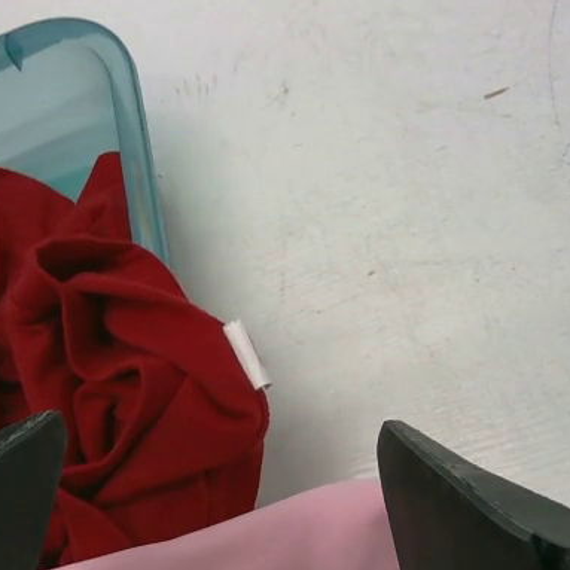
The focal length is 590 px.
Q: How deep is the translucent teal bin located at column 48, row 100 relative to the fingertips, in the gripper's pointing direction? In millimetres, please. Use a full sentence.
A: Only counting the approach direction, the translucent teal bin located at column 48, row 100 is forward of the fingertip plane by 286 millimetres.
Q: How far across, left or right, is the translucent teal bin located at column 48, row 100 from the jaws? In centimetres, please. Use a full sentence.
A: With respect to the gripper tips, the lateral displacement of the translucent teal bin located at column 48, row 100 is 12.4 centimetres to the left.
